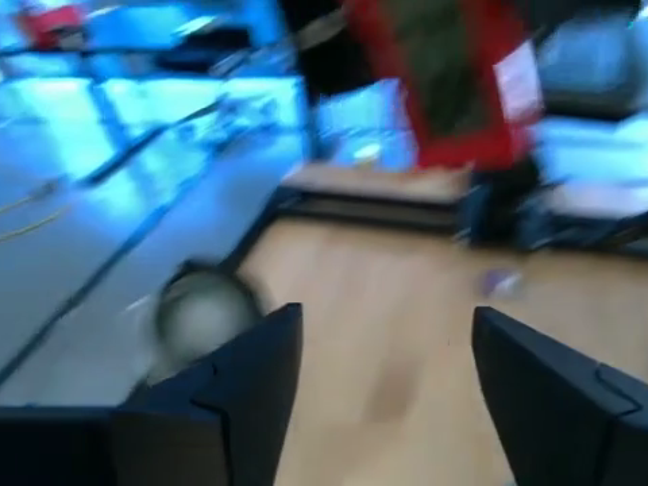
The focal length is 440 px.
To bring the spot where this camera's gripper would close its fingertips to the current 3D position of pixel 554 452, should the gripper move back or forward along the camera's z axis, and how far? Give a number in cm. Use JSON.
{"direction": "back", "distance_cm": 4.0}

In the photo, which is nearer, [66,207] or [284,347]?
[284,347]

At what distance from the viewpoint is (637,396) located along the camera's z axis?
0.060m

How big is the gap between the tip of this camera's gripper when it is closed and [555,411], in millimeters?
47

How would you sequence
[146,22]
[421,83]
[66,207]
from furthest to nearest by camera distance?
1. [66,207]
2. [146,22]
3. [421,83]

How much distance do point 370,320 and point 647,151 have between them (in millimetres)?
2379

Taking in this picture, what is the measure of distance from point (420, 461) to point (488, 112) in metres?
0.392

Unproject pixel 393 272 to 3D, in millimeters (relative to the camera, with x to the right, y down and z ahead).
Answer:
(99, 41, 614)

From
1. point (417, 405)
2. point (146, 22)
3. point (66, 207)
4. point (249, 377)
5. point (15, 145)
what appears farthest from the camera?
point (15, 145)

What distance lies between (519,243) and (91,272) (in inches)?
81.94

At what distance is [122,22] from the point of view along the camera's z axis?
2466mm

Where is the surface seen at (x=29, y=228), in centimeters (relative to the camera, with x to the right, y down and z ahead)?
(-165.5, -7.9, 252.2)

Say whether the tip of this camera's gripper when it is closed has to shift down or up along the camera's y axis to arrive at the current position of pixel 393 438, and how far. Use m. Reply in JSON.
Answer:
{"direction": "down", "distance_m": 0.177}

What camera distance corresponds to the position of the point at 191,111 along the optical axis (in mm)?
3385

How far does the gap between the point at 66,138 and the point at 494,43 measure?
3979 millimetres

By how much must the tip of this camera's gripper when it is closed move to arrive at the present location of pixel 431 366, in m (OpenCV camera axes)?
(0.107, 0.121, 0.382)

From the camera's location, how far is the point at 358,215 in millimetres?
703

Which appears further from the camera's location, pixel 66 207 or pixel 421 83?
pixel 66 207

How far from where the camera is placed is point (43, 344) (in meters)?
1.811

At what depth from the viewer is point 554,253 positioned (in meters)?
0.595

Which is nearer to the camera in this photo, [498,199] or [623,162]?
[498,199]

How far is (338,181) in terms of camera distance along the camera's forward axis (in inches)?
31.40

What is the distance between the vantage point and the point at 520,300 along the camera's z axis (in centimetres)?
54.2

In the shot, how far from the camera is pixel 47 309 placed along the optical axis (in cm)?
197.5

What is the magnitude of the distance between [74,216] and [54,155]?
978 mm

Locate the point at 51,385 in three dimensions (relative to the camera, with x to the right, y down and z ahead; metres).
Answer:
(-1.003, 0.527, 1.646)

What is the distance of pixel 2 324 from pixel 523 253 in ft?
7.096
